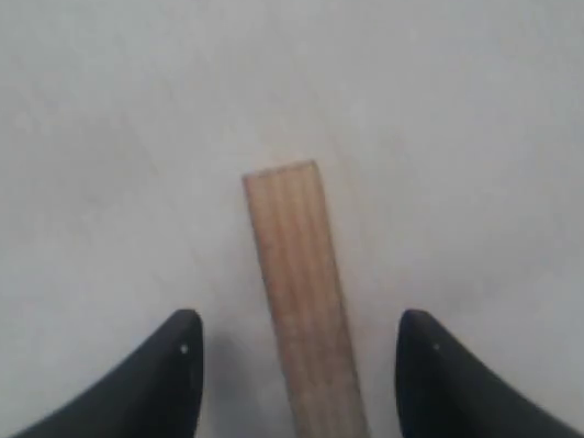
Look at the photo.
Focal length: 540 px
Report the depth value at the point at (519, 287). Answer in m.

0.138 m

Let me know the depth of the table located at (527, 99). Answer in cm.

12.7 cm

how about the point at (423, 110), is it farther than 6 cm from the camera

yes

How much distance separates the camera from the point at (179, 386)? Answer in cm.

9.7 cm

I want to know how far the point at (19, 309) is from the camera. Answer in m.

0.135 m

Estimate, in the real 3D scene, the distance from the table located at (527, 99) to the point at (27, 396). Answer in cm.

14.3 cm

